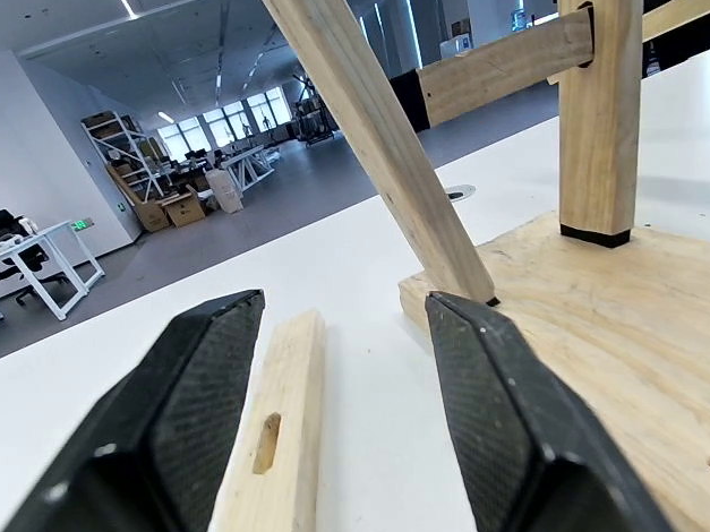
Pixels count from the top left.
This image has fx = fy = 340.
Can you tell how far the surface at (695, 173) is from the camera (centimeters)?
30.0 centimeters
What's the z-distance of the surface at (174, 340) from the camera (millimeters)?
65 millimeters
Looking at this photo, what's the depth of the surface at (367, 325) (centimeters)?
25.6 centimeters
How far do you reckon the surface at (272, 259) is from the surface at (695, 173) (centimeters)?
43.2 centimeters
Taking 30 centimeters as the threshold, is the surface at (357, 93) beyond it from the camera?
no
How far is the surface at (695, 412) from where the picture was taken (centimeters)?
10.7 centimeters
